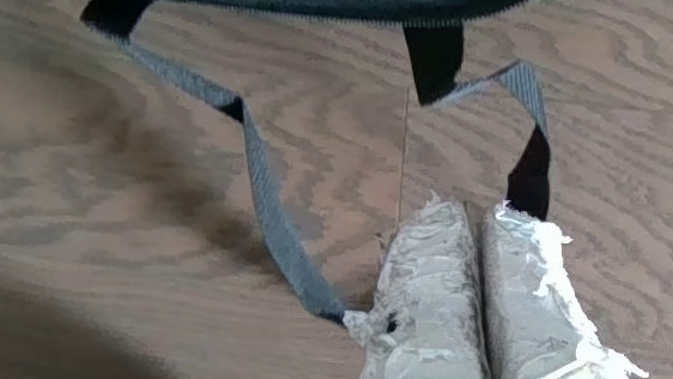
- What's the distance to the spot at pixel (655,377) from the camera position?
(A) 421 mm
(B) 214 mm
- A
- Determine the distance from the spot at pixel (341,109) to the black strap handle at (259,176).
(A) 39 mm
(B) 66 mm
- B
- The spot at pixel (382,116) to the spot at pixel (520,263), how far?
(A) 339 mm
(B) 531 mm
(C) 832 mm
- A
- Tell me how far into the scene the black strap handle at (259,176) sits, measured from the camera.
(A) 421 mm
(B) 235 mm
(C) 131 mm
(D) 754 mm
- A
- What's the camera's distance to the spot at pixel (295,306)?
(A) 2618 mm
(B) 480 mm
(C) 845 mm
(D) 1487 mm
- B
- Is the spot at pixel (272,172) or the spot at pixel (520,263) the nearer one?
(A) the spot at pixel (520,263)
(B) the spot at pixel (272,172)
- A
